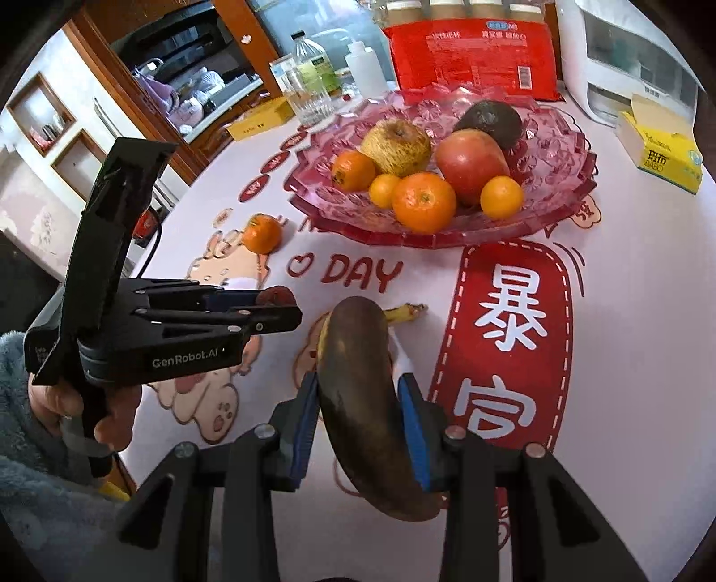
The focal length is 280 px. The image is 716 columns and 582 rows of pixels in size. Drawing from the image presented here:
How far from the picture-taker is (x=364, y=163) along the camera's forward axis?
21.4 centimetres

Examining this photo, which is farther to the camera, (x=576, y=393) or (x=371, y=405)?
(x=576, y=393)

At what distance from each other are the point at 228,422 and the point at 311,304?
5.14 inches

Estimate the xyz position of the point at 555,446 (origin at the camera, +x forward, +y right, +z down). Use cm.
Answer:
(12.3, 12.4, 8.7)

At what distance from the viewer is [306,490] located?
16.2 centimetres

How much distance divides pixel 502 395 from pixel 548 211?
0.117m

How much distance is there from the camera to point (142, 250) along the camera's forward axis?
1.144 meters

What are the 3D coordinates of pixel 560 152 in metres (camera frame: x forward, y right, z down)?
(0.164, 0.178, -0.137)

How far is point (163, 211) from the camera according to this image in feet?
3.762

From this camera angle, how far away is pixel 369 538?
134mm

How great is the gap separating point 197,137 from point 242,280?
4.404 ft

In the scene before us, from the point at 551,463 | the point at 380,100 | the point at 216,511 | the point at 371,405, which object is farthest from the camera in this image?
the point at 380,100

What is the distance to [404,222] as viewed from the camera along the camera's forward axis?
185mm

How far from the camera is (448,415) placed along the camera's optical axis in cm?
15.9

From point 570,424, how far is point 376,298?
17.4 cm

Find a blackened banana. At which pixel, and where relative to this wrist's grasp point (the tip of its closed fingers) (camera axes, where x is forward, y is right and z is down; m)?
(363, 403), offset (-0.027, 0.001, 0.001)

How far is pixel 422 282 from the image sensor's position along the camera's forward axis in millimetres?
209

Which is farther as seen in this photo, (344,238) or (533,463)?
(344,238)
